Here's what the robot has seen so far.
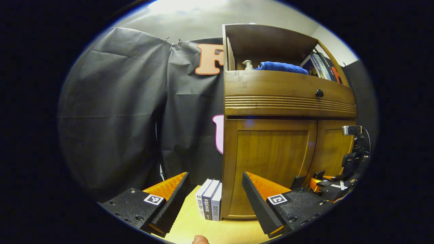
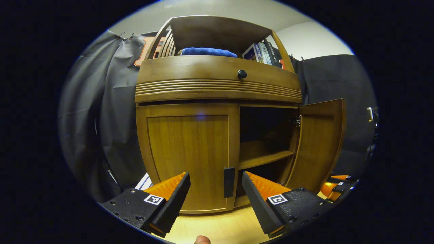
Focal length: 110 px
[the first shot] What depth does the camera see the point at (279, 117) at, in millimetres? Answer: The distance between the lens and the point at (279, 117) is 244 millimetres.
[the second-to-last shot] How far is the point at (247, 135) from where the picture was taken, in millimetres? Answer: The depth of the point at (247, 135) is 263 millimetres.
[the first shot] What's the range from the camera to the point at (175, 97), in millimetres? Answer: Seen from the camera, the point at (175, 97) lies at a depth of 601 millimetres.
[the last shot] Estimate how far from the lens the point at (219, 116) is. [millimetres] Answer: Judging by eye, the point at (219, 116) is 268 millimetres from the camera.
